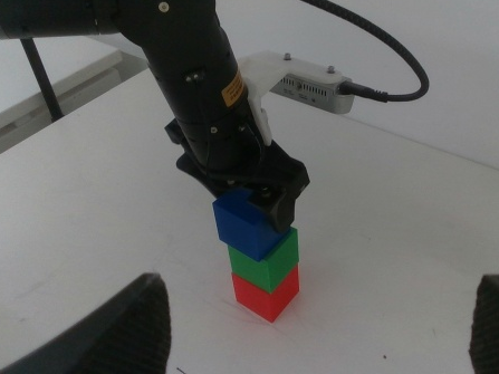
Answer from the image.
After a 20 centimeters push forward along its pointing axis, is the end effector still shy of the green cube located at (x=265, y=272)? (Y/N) Y.
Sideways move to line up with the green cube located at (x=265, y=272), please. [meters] Left 0.037 meters.
